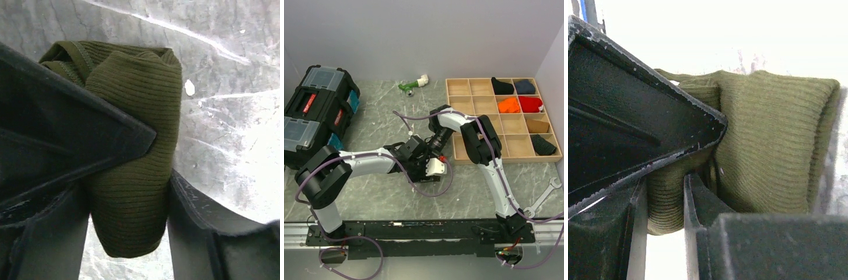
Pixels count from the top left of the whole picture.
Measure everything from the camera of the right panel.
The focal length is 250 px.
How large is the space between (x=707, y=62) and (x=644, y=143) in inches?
2.43

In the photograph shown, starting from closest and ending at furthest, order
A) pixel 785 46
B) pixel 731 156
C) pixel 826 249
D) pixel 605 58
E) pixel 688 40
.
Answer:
pixel 826 249 → pixel 605 58 → pixel 785 46 → pixel 731 156 → pixel 688 40

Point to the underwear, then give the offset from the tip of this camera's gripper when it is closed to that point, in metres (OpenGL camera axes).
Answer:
(770, 145), offset (0.048, 0.016, 0.045)

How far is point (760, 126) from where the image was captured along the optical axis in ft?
0.349

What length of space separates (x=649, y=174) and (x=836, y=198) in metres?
0.077

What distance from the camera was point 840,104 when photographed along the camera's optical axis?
8.7cm

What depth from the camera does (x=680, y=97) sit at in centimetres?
9.8

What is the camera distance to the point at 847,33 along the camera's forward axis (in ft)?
0.265

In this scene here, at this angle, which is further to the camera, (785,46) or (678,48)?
(678,48)

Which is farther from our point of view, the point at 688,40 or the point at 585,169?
the point at 688,40

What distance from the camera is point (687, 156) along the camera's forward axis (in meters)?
0.117

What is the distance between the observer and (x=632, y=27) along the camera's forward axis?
200 millimetres

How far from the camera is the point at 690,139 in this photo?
11.2 centimetres

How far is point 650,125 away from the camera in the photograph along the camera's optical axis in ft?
0.316

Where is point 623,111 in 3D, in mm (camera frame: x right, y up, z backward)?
(-30, 10, -87)

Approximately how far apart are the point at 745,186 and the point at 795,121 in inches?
1.51

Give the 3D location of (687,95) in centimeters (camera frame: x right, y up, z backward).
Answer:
(-0.8, 1.7, -10.0)

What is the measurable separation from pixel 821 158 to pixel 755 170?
0.087ft
